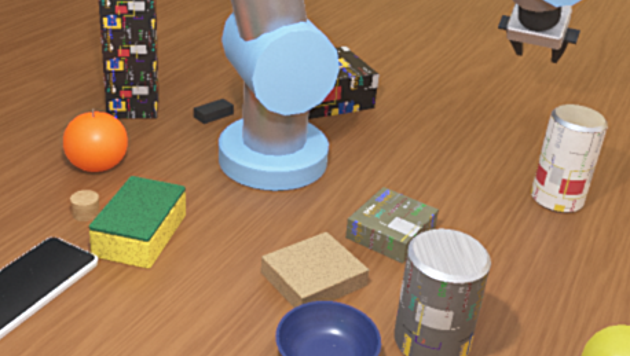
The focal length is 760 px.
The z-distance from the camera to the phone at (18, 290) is 746 mm.
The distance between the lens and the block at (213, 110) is 1066 mm.
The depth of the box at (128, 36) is 993 mm.
